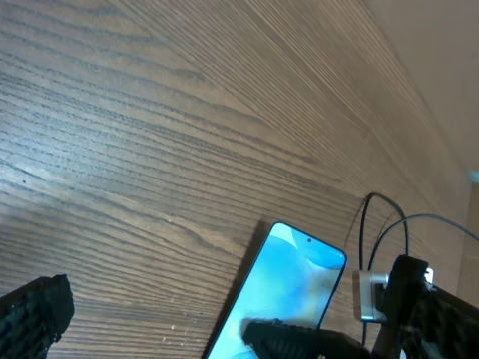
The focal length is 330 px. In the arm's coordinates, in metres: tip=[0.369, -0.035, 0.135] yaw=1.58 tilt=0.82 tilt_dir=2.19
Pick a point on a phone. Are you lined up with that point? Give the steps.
Phone: at (292, 279)
Spot straight below the gripper: (63, 226)
Offset right in the image ≈ 0.206 m
Offset up in the image ≈ -0.071 m
Image right, in the arm's axes = (cos(yaw), sin(yaw)) = (cos(1.58), sin(1.58)) = (-0.009, 1.000)
Image up, in the arm's axes = (-sin(yaw), cos(yaw)) = (-1.000, -0.009)
Move = offset right × image right + offset up × image up = 0.206 × (-0.009, 1.000) + (-0.071) × (-1.000, -0.009) = (0.069, 0.207) m
Goal = tip + move = (0.369, -0.035) + (0.069, 0.207) = (0.438, 0.172) m
Distance to move = √(0.069² + 0.207²) = 0.218 m
Lined up (within 0.02 m)? 0.218 ≥ 0.02, so no
